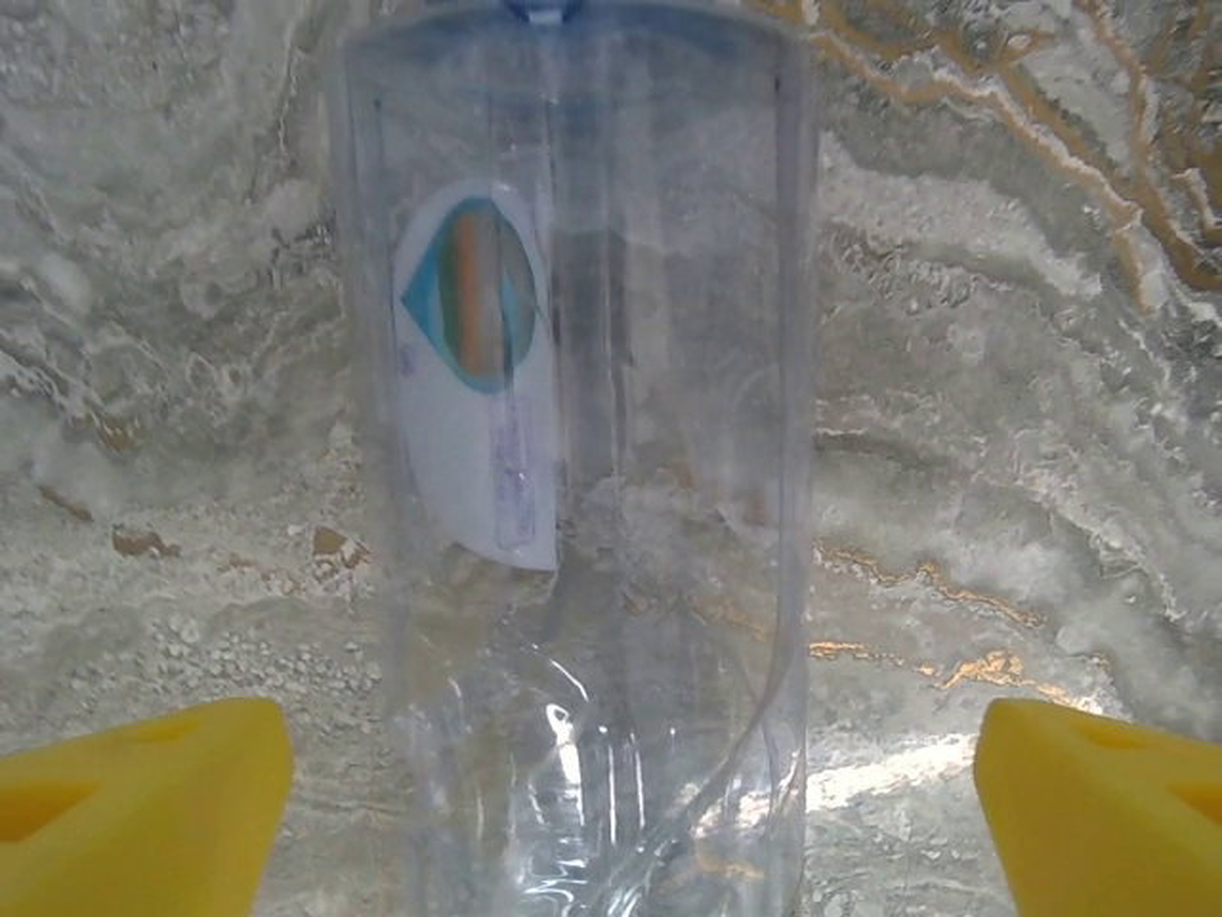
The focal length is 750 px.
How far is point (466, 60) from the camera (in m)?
0.11
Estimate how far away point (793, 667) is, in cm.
13.1
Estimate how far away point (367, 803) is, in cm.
13.9
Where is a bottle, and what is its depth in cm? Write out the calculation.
Location: (575, 182)
Edges: (365, 458), (810, 458)
Apparent size = 810 - 365 = 445 px
Real size: about 7.4 cm
Distance = focal length * real size / apparent size = 750 * 7.4 / 445 = 12.5 cm
